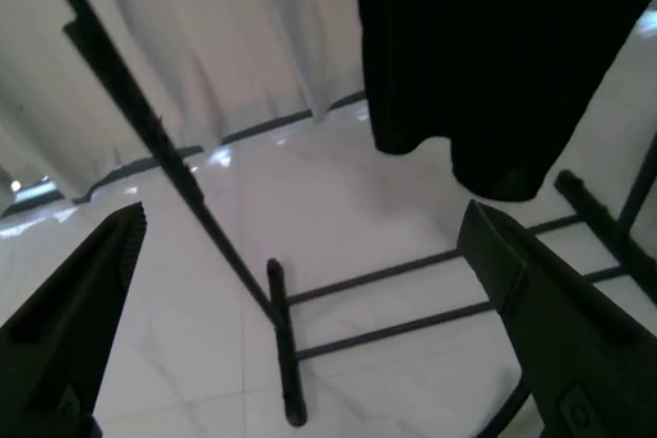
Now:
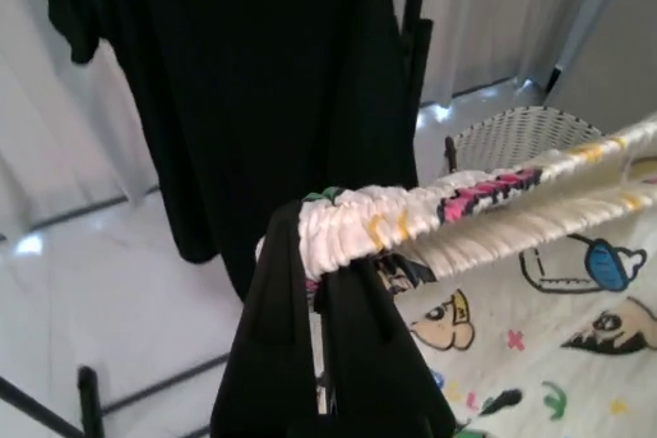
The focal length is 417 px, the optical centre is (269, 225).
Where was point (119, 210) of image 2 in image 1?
[302, 125]
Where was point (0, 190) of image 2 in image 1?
[200, 103]
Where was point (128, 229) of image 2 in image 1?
[310, 143]
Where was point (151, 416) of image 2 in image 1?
[335, 311]
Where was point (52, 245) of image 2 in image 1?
[241, 158]
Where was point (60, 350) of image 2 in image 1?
[249, 246]
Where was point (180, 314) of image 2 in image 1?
[365, 222]
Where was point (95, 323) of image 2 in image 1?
[280, 225]
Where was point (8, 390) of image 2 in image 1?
[225, 244]
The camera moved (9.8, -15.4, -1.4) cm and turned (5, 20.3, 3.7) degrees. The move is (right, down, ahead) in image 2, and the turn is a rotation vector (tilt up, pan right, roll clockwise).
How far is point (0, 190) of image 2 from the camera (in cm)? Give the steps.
Same point in image 1: (200, 103)
Lens distortion: small
With the camera's turn undone = (200, 103) rotated by (-5, -20.3, -3.7) degrees = (27, 138)
Shift in y = 138 - 190 = -52 px
Pixels from centre = 138 - 225 = -87 px
Depth = (focal length · move down - pixels from centre · move ahead) / shift = (417 · (-15.4) - (-87) · (-1.4)) / (-52) = (-6421.8 - 121.8) / (-52) = -6543.6 / (-52) = 125.8 cm
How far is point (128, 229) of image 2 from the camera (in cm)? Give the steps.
Same point in image 1: (310, 143)
Lens distortion: small
With the camera's turn undone = (310, 143) rotated by (-5, -20.3, -3.7) degrees = (156, 181)
Shift in y = 181 - 229 = -48 px
Pixels from centre = 181 - 225 = -44 px
Depth = (focal length · move down - pixels from centre · move ahead) / shift = (417 · (-15.4) - (-44) · (-1.4)) / (-48) = (-6421.8 - 61.6) / (-48) = -6483.4 / (-48) = 135.1 cm
